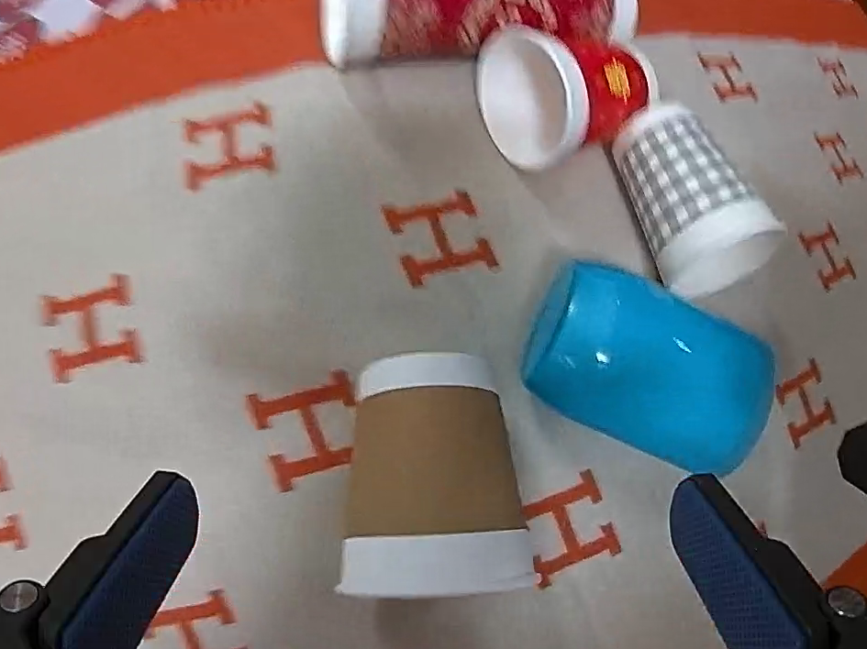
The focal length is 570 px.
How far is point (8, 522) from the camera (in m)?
0.202
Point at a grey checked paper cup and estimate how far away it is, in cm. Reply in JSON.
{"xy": [707, 229], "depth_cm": 23.6}
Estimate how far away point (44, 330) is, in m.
0.232
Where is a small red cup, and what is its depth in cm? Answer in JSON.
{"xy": [550, 96], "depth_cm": 25.2}
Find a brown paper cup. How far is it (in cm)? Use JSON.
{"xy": [432, 522], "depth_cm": 17.7}
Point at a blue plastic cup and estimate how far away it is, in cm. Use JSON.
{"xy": [657, 374], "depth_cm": 21.5}
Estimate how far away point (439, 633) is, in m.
0.224
